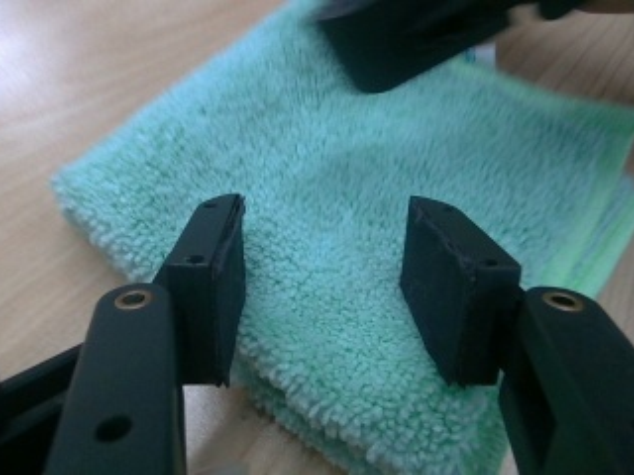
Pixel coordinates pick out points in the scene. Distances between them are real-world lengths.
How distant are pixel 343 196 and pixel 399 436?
2.33 inches

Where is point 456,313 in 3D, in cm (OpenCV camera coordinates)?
(2.5, 1.4, 7.8)

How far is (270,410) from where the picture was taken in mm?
104

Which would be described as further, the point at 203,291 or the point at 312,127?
the point at 312,127

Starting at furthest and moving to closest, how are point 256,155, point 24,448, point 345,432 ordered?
point 256,155, point 345,432, point 24,448

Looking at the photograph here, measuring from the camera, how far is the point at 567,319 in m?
0.067

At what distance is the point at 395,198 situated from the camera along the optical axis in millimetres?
117

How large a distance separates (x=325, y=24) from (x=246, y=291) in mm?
59

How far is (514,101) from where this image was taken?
153 millimetres

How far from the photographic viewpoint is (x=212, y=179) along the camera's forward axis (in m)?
0.108

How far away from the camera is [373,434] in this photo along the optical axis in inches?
3.15

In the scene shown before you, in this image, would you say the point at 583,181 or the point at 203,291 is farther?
the point at 583,181

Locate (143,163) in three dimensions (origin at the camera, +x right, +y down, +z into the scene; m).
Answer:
(-0.043, -0.018, 0.105)

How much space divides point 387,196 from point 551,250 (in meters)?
0.045

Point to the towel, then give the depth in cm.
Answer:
(343,179), 11.8 cm

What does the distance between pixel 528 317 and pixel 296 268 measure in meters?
0.049

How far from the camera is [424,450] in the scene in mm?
79

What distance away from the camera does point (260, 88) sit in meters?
0.126
